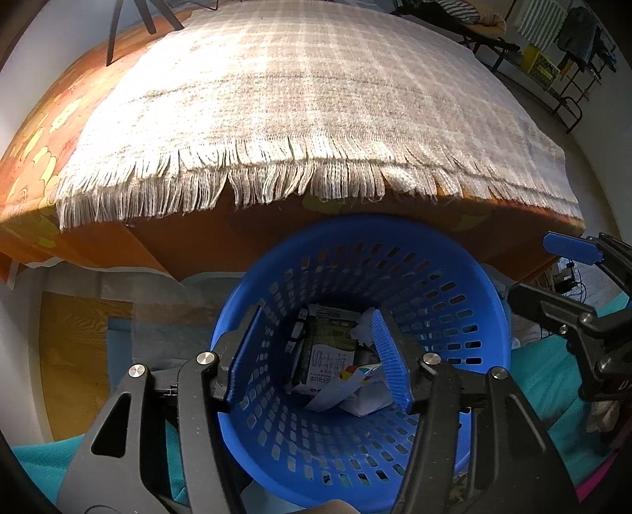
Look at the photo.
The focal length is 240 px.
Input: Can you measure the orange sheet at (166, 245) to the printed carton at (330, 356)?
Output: About 25.5 cm.
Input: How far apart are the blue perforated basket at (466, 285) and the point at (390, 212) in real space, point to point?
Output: About 10.4 cm.
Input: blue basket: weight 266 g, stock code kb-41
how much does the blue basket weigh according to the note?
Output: 266 g
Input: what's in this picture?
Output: a black gripper with blue pads is holding a blue plastic basket with some packaging inside, in front of a surface covered by an orange patterned cloth and a fringed checked blanket.
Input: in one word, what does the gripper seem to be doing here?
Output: carrying
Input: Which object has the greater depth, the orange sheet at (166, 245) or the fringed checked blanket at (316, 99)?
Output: The orange sheet.
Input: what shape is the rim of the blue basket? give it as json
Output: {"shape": "round"}
